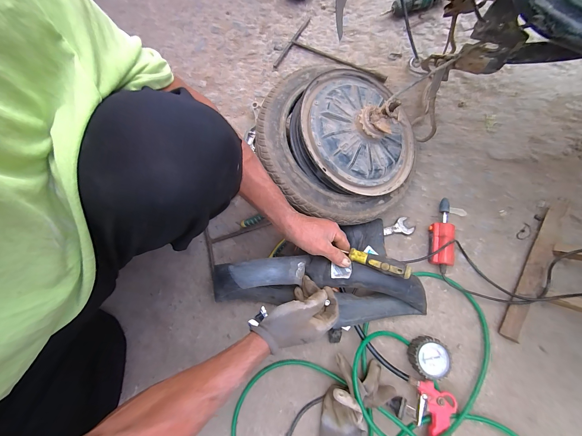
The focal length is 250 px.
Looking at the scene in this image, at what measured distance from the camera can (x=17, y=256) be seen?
0.19 meters

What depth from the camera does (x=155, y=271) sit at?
0.56m

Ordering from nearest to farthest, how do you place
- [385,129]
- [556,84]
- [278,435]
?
[385,129]
[278,435]
[556,84]

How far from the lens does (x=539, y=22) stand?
26.9 centimetres

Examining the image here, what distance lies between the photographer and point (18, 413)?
25.3 cm

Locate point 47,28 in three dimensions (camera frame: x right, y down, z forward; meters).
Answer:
(-0.162, -0.126, 0.163)

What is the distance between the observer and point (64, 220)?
9.06 inches

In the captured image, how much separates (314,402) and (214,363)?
0.26 m

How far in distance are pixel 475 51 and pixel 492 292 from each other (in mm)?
454

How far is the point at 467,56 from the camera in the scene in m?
0.41

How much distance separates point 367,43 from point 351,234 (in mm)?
558

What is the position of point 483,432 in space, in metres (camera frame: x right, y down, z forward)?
(0.362, 0.406, 0.463)

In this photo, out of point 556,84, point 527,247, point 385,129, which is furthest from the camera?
point 556,84

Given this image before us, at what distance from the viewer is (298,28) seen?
712 millimetres

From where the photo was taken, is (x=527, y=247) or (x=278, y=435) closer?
(x=278, y=435)

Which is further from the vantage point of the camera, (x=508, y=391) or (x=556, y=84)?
(x=556, y=84)

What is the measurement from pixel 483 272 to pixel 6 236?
721 mm

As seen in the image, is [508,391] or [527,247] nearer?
[508,391]

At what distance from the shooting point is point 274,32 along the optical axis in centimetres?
71.0

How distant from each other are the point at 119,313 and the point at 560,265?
0.97m

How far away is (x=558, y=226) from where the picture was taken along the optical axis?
1.716 feet

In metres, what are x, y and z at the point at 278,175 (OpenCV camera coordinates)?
(-0.023, -0.078, 0.447)

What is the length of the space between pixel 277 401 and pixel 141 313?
1.129ft
